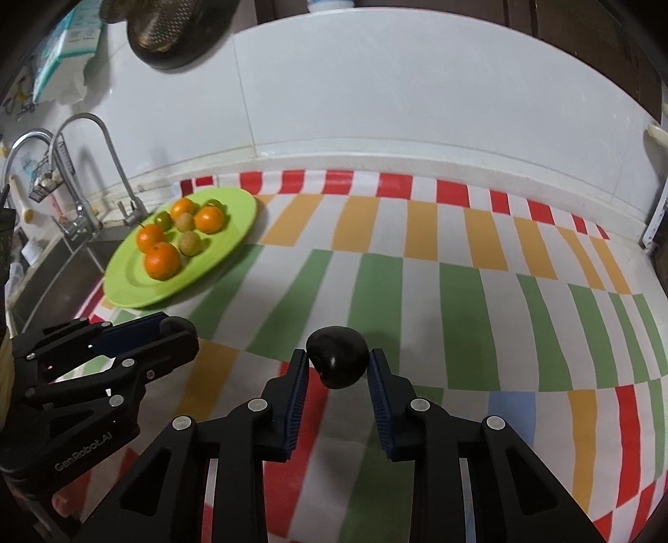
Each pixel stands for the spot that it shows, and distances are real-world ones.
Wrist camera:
Query: The spot at pixel [232, 332] and the spot at pixel [201, 370]: distance?
Result: approximately 0.039 m
Query: Estimate the real-world distance between the spot at pixel [337, 272] and the spot at pixel [143, 289].
Result: approximately 0.202 m
Query: Camera-wise, the spot at pixel [448, 278] or the spot at pixel [201, 370], which is closer?
Result: the spot at pixel [201, 370]
Query: Estimate the distance from the camera to the spot at pixel [539, 176].
Result: approximately 0.248 m
Query: Based on this photo, what's the distance between the spot at pixel [556, 277] and the spot at pixel [448, 278]?
Result: approximately 0.128 m
Query: Check if the spot at pixel [232, 332] is closer to camera than the spot at pixel [143, 289]. Return a boolean.
Result: true
Query: Camera distance of the spot at pixel [556, 277]?
Result: approximately 0.189 m
Query: Give me the range from the camera to the spot at pixel [337, 272].
Result: approximately 0.216 m
